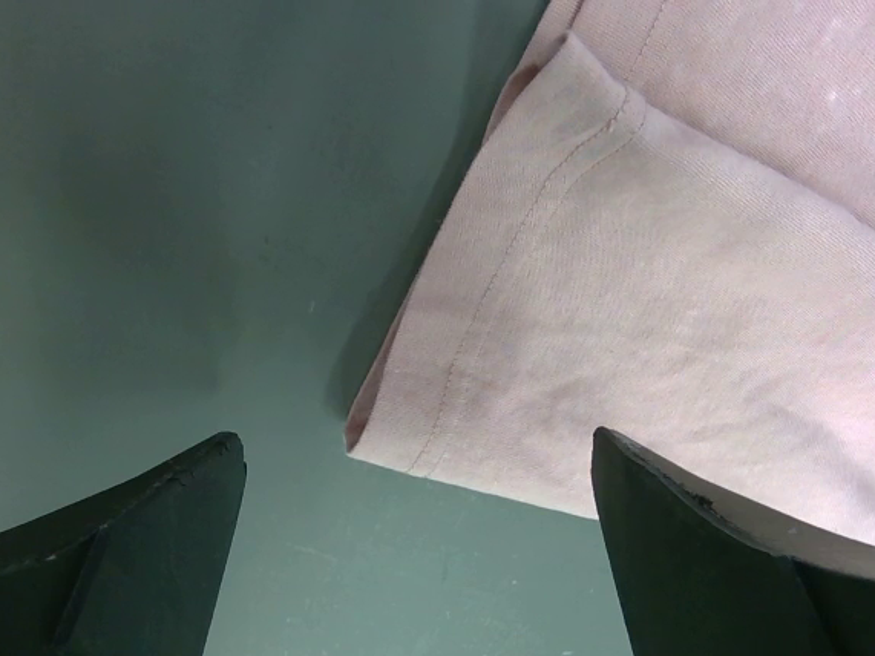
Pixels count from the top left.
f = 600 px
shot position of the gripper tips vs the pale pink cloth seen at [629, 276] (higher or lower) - lower
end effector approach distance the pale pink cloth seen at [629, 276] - 0.05 m
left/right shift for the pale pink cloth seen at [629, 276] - 0.06 m right
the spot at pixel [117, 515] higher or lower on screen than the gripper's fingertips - lower
